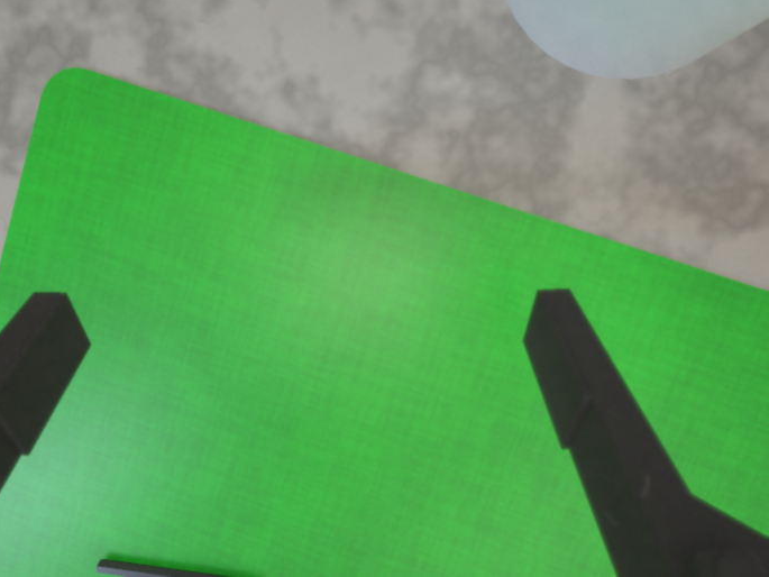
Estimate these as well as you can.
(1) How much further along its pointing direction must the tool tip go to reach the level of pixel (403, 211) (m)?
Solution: 0.042 meters.
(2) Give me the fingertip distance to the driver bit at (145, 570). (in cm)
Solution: 10.2 centimeters.
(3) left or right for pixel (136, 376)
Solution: Left.
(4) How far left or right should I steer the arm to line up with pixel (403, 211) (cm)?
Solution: 2.2 centimeters to the right.
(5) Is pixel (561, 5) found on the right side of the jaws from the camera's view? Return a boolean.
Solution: True
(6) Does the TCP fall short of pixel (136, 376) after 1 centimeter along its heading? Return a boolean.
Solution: True
